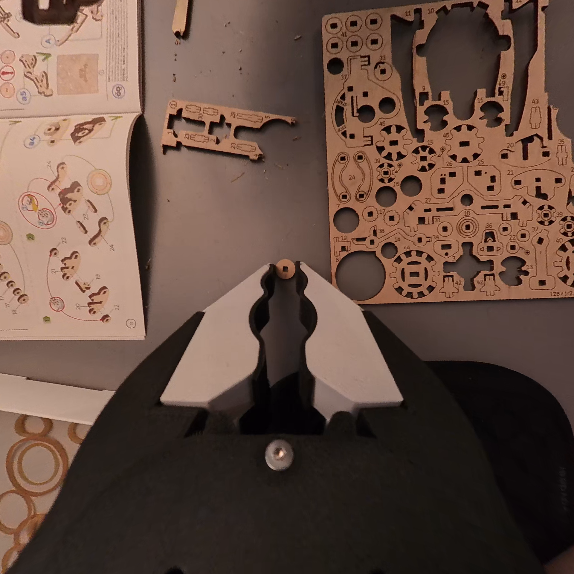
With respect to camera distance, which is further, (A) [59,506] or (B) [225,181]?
(B) [225,181]

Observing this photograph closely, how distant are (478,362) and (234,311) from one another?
15.5 cm

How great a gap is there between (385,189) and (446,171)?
0.121ft

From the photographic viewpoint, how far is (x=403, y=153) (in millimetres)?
149

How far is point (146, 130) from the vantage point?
16.0 centimetres

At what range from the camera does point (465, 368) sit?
14.4cm

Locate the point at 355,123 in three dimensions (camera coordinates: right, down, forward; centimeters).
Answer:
(4.2, -10.2, 15.0)

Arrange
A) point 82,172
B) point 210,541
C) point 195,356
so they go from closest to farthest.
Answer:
1. point 210,541
2. point 195,356
3. point 82,172

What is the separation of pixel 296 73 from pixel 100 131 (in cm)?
12.8

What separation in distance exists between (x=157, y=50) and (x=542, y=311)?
298 mm

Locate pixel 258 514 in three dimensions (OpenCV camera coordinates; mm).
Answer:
(-5, 40, 42)

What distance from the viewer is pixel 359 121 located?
0.150 m

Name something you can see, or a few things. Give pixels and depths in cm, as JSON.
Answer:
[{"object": "open instruction booklet", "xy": [68, 186], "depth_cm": 14.5}, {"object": "small round wooden washer", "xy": [285, 269], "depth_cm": 15.6}, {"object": "laser-cut wooden parts sheet", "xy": [450, 161], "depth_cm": 14.8}]

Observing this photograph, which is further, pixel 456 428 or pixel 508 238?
pixel 508 238

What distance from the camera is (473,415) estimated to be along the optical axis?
0.133 meters

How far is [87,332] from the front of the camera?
159 millimetres

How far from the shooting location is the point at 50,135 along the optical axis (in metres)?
0.148

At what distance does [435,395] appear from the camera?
6.5 cm
